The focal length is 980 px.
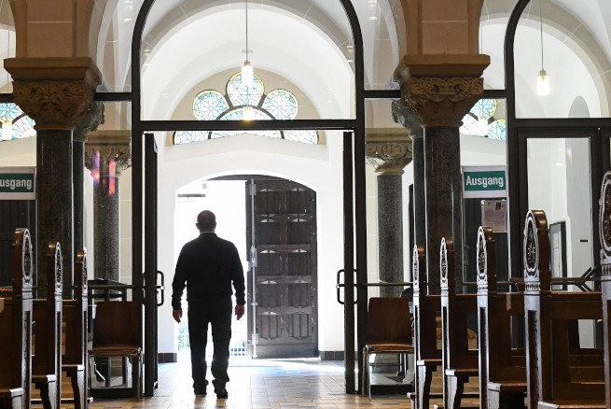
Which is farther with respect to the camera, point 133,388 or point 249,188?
point 249,188

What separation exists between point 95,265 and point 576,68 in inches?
179

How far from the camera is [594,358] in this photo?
4.73 meters

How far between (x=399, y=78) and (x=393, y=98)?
376mm

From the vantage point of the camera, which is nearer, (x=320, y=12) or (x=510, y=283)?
(x=510, y=283)

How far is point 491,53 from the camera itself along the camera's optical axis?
839 cm

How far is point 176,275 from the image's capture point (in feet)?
25.9

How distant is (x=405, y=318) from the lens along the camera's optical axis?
8.03 meters

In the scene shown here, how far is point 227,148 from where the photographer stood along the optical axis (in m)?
14.2

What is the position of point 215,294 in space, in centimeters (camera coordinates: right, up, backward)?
(-72, -72, -781)

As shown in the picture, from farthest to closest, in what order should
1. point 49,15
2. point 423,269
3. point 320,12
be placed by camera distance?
point 320,12 → point 49,15 → point 423,269

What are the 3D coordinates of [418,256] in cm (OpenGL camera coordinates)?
(71, -33, -620)

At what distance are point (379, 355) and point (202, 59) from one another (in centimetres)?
727

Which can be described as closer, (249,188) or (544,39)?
(544,39)

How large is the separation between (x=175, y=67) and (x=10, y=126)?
4.37 m

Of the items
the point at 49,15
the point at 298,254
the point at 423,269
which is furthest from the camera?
the point at 298,254

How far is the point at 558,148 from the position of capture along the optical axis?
837 centimetres

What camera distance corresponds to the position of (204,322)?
25.7 ft

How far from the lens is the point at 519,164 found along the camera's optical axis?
8263mm

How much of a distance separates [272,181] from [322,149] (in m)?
0.87

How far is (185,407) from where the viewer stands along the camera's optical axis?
23.6 ft

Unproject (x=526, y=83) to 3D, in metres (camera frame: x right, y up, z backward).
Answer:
(1.87, 1.02, -8.43)

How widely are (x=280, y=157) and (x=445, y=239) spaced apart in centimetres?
866
